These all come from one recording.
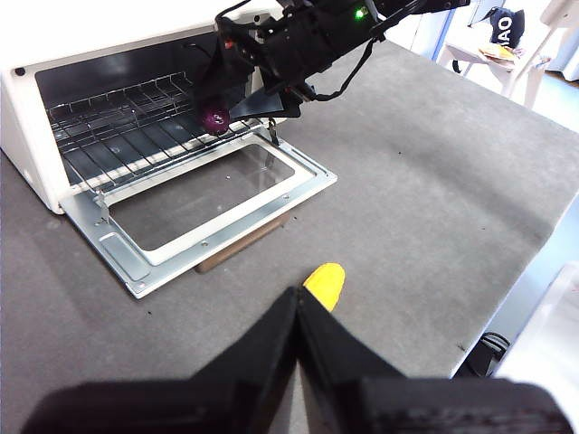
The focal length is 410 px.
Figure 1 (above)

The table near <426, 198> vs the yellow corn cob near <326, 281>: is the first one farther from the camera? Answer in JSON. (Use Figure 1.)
{"answer": true}

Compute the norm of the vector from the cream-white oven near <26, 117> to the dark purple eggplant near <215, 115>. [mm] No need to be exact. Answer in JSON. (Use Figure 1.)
{"answer_mm": 202}

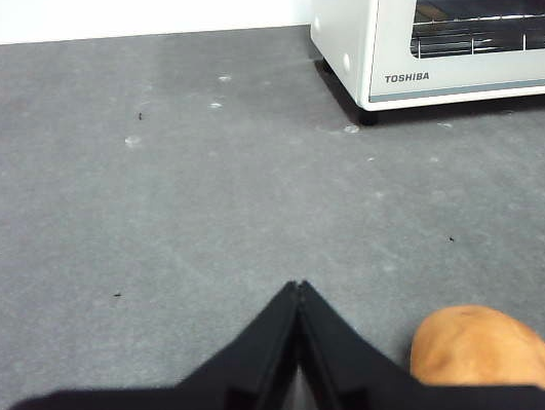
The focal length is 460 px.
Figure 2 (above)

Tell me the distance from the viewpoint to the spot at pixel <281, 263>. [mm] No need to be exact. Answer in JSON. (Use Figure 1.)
{"answer_mm": 488}

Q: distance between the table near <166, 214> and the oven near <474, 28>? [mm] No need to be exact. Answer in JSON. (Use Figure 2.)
{"answer_mm": 298}

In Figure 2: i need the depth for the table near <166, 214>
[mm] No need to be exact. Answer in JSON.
{"answer_mm": 351}

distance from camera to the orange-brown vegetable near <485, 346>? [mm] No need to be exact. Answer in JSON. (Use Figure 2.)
{"answer_mm": 178}

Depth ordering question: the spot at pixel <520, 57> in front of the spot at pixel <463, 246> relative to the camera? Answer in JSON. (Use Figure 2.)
{"answer": false}

